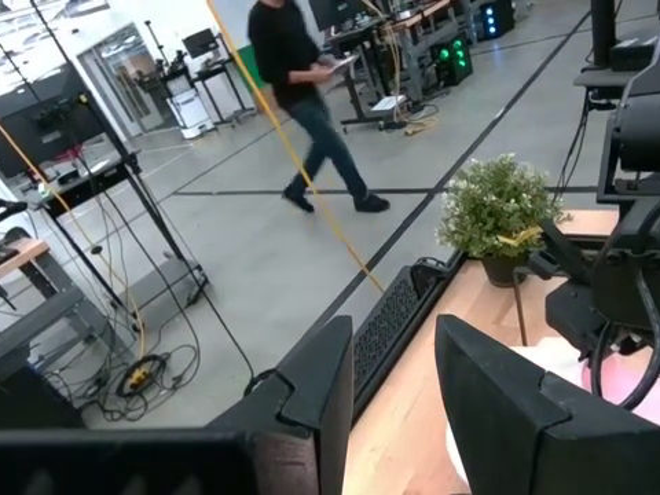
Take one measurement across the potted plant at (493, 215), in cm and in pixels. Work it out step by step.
Physical size: about 16.2 cm
Edges: (467, 252), (530, 166)
Size in the image = sqrt((530 - 467)^2 + (252 - 166)^2) = 107 px
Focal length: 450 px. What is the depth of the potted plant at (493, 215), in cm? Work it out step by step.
Depth = focal length * physical size / size in the image = 450 * 16.2 / 107 = 68.1 cm
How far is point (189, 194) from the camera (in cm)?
507.9
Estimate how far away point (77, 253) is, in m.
2.696
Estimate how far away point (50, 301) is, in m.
2.320
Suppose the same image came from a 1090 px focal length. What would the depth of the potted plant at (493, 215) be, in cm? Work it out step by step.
Depth = focal length * physical size / size in the image = 1090 * 16.2 / 107 = 165.0 cm
